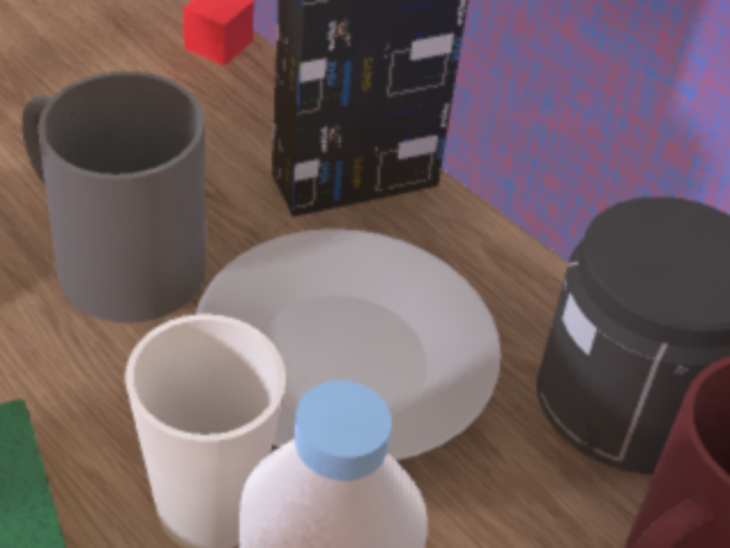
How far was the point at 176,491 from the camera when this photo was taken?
539mm

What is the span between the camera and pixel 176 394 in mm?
566

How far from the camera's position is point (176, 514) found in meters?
0.557

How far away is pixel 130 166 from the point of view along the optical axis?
0.693 meters

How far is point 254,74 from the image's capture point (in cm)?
82.0

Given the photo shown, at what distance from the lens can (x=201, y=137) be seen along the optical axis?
2.026 ft

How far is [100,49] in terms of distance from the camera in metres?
0.828

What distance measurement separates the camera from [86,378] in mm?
640
